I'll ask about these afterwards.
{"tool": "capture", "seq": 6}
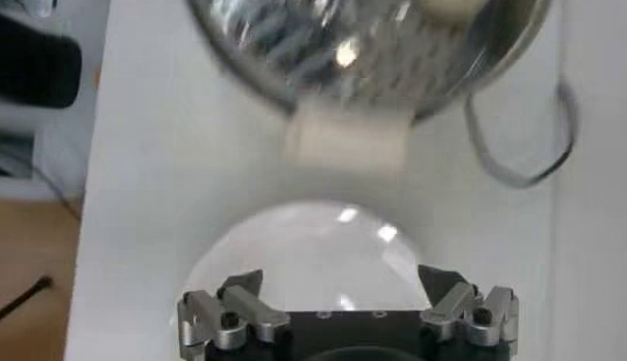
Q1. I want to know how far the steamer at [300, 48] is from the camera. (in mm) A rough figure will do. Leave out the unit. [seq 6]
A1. 326

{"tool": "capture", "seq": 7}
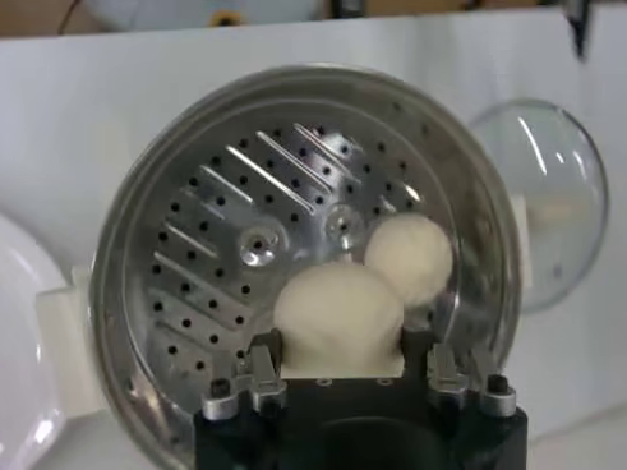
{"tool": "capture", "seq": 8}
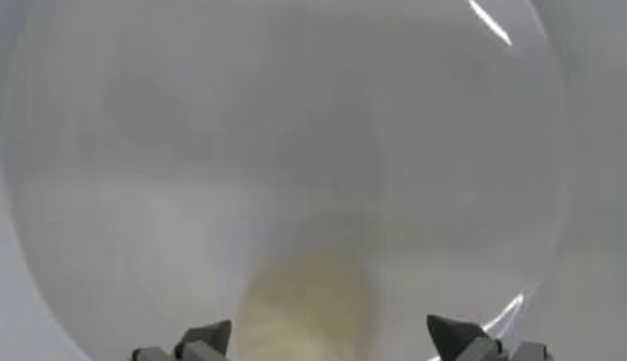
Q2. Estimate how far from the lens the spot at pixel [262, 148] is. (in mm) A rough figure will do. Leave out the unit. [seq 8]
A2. 279

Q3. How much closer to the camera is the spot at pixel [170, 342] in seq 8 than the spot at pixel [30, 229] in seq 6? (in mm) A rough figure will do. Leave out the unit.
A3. 793

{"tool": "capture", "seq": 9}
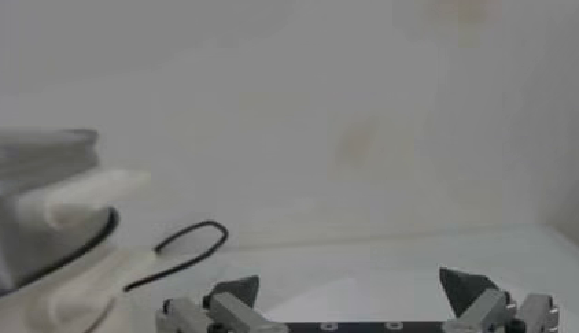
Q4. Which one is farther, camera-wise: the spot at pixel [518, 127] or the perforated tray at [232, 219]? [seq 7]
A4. spot at pixel [518, 127]

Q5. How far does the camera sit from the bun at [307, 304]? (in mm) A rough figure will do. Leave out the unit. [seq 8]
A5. 284

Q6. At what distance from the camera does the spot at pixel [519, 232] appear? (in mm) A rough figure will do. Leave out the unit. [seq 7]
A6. 338

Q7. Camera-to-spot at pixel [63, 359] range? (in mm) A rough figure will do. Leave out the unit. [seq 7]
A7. 253

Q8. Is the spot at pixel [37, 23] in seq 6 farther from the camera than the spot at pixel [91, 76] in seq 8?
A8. Yes

